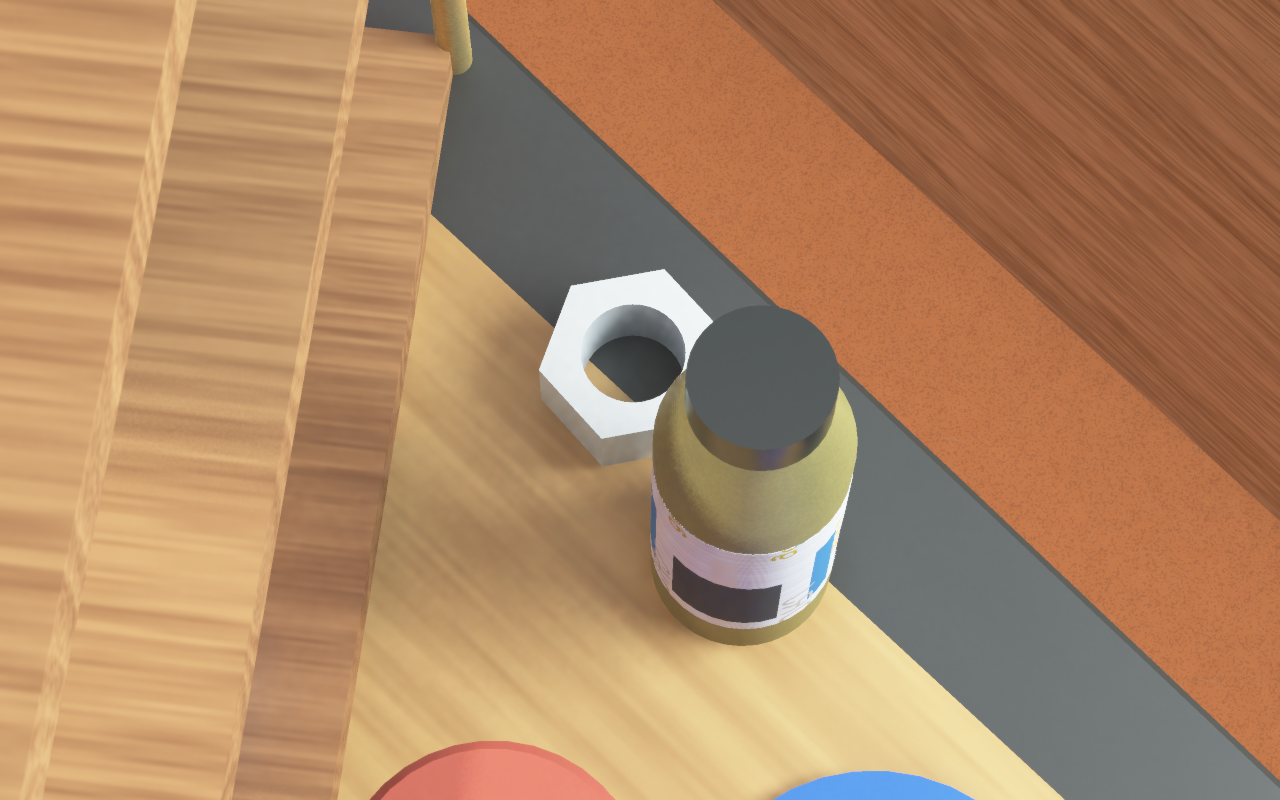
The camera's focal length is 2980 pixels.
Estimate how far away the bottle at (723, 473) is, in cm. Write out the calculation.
Actual size ~ 4.1 cm
Edges: (652, 470), (851, 480)
Size in the image = sqrt((851 - 652)**2 + (480 - 470)**2) = 199 px
Distance = focal length * actual size / size in the image = 2980 * 4.1 / 199 = 61.4 cm
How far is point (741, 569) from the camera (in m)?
0.629
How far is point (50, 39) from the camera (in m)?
0.399
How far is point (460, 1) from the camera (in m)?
0.703
